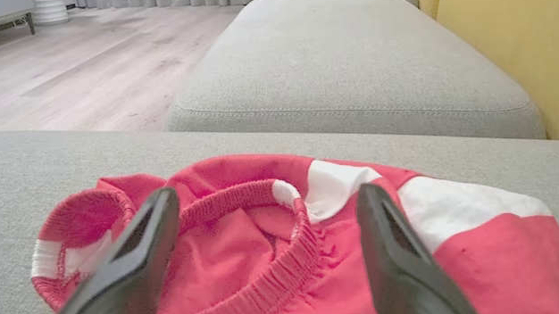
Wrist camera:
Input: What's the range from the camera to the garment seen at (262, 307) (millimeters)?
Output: 185 millimeters
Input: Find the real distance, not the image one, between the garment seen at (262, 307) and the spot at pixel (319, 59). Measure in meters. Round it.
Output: 0.59 meters
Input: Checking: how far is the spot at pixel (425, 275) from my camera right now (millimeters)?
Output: 77 millimeters
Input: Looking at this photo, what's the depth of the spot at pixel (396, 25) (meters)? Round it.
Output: 0.97 meters
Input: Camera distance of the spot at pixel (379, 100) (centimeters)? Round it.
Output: 62 centimeters
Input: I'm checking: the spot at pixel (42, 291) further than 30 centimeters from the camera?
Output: No
